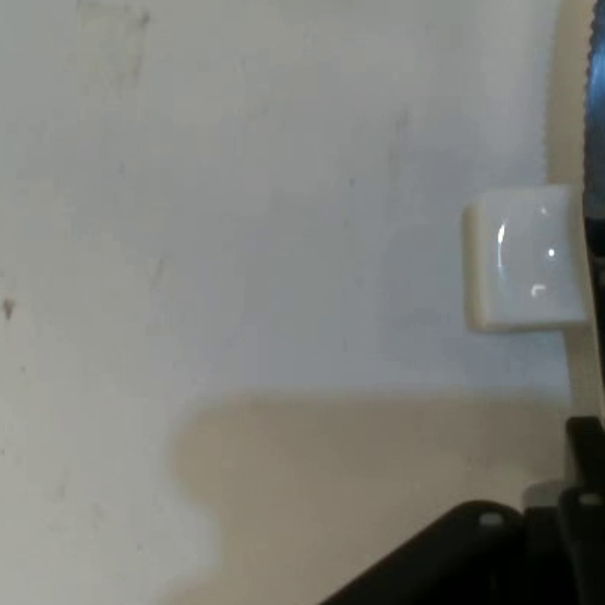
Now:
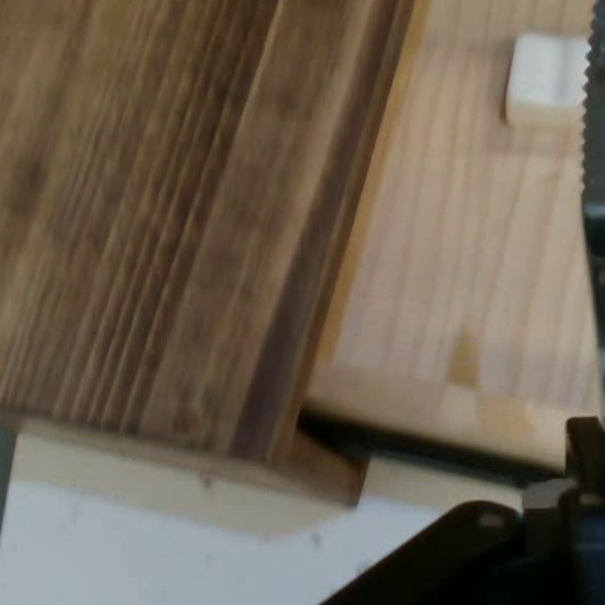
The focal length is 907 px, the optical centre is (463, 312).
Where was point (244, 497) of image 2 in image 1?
out of view
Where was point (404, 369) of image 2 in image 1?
out of view
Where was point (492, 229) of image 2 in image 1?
out of view
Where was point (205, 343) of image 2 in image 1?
out of view
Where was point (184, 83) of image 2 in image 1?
out of view
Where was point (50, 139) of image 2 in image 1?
out of view
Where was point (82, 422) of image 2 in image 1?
out of view
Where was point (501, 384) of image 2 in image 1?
out of view
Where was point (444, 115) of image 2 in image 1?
out of view
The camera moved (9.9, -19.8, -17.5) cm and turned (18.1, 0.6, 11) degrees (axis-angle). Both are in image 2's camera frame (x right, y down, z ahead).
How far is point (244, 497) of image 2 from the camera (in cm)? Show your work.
In image 1: out of view, so can't triangulate
Estimated depth ≈ 44.4 cm
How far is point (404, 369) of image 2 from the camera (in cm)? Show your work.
In image 1: out of view, so can't triangulate
Estimated depth ≈ 42.8 cm
